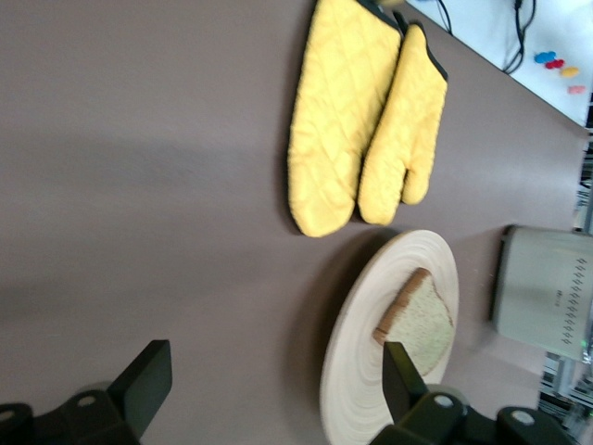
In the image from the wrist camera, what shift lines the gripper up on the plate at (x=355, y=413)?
7.6 centimetres to the right; 18.1 centimetres down

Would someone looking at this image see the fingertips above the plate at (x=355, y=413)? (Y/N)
Y

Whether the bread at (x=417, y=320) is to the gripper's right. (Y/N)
Y

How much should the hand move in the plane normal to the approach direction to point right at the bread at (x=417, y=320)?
16.5 centimetres to the right; 8.8 centimetres down

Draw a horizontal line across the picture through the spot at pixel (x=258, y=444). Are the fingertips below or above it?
above

